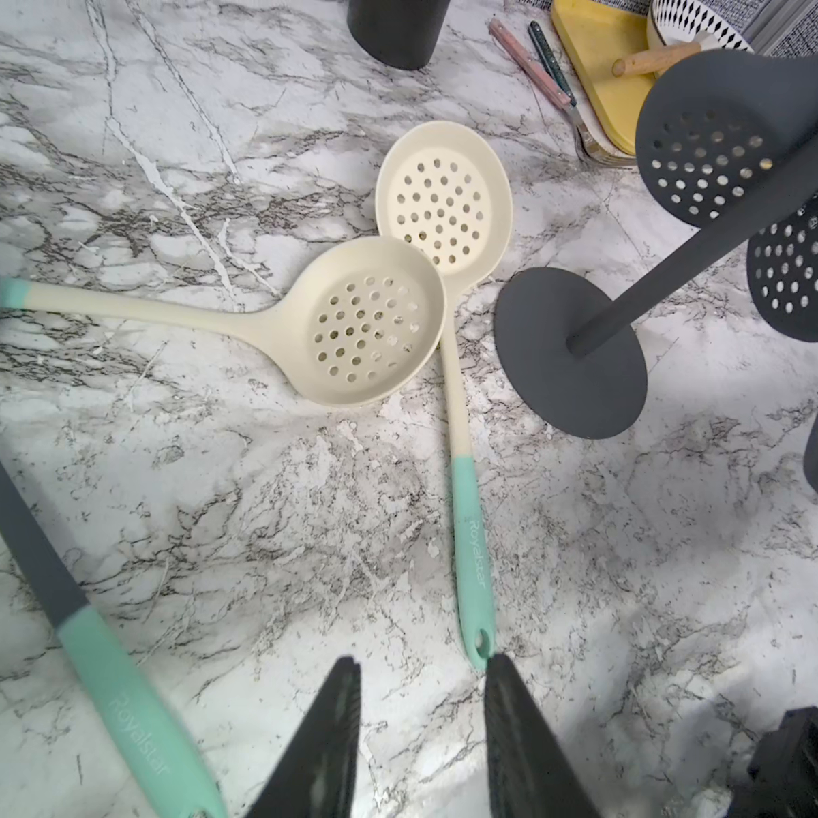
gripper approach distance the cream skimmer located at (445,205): 29 centimetres
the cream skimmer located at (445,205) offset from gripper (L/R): Right 2 centimetres
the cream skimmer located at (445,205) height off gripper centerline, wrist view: Up 7 centimetres
